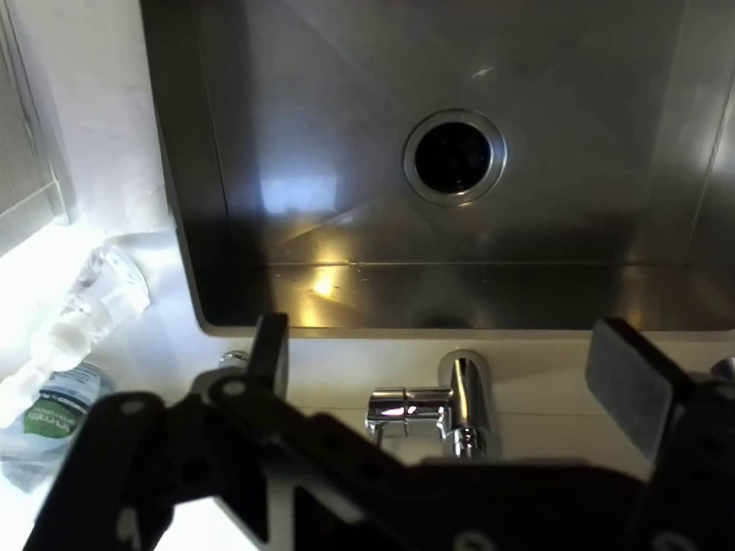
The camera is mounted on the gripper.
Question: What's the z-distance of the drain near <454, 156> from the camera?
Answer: 26.4 inches

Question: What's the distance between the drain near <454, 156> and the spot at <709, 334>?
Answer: 12.7 inches

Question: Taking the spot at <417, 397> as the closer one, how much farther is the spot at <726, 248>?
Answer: 3.6 inches

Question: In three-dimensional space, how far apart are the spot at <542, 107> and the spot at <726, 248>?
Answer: 9.8 inches

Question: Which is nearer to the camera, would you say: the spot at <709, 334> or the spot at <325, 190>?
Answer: the spot at <709, 334>

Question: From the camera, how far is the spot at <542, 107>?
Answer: 25.1 inches

